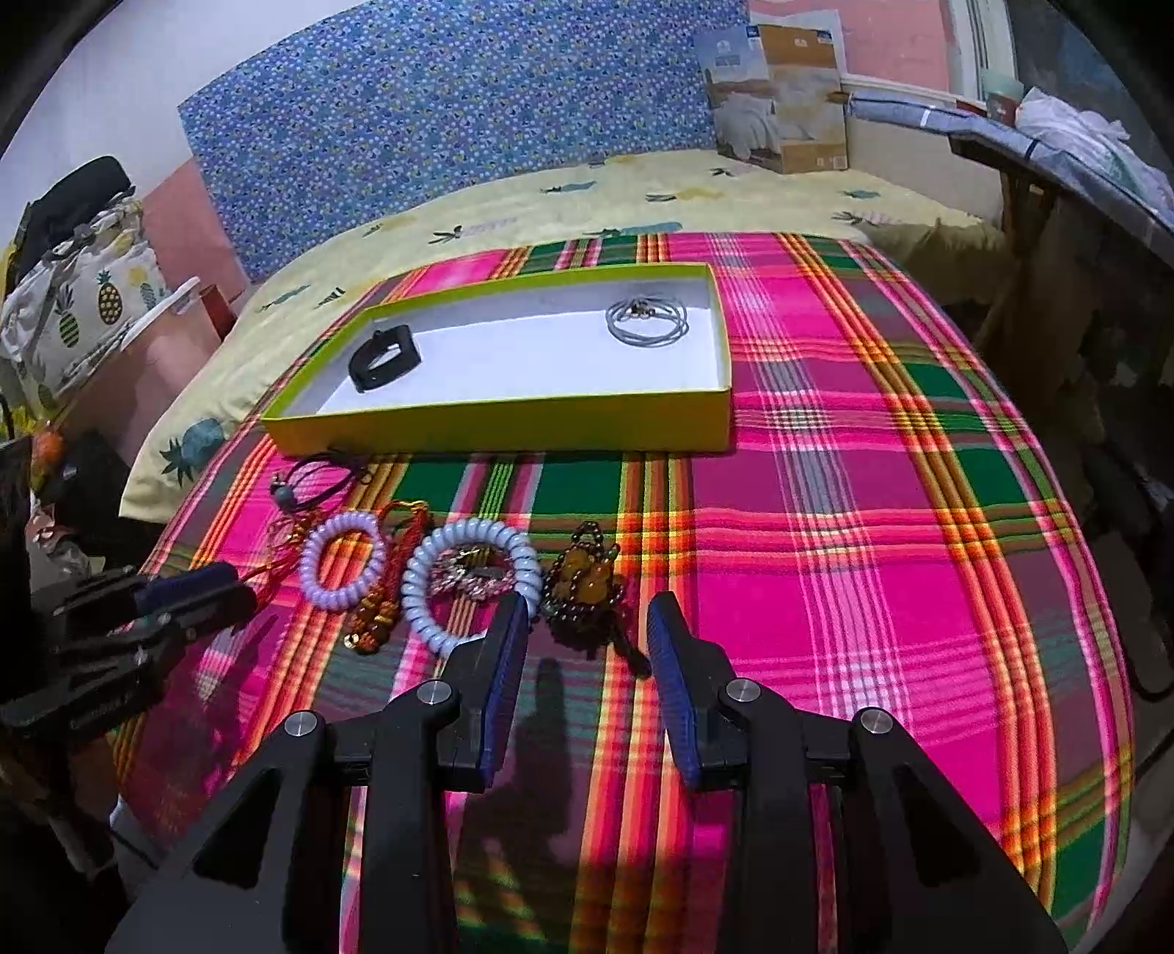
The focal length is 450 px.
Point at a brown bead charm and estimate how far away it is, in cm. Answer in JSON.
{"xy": [588, 580], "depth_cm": 14.1}
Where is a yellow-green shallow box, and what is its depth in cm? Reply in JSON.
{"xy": [500, 426], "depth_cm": 20.2}
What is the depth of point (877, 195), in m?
0.811
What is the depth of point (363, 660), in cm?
15.3
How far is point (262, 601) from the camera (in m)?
0.178
